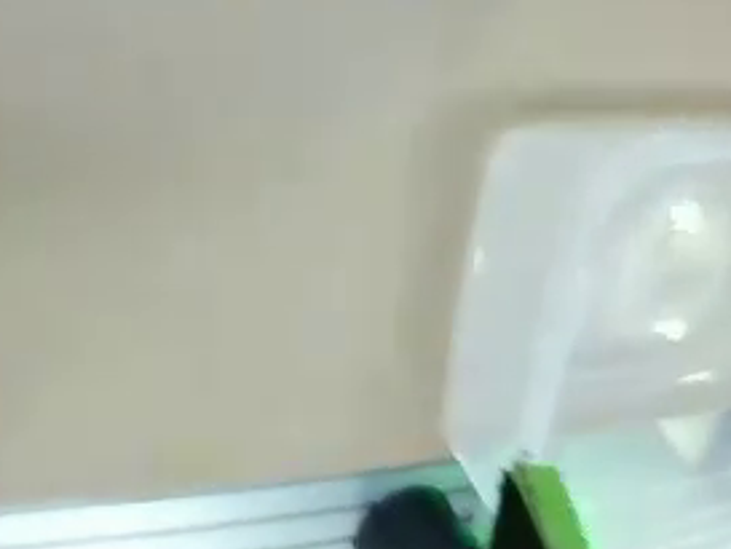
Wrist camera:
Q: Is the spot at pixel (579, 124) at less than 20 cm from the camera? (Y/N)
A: N
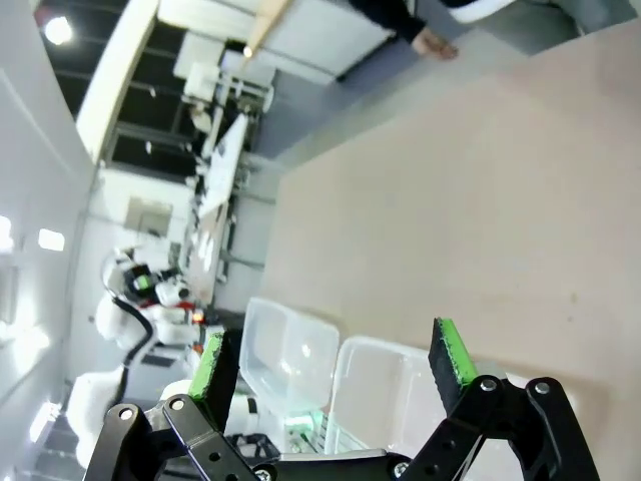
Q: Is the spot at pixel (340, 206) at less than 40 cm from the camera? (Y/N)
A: N
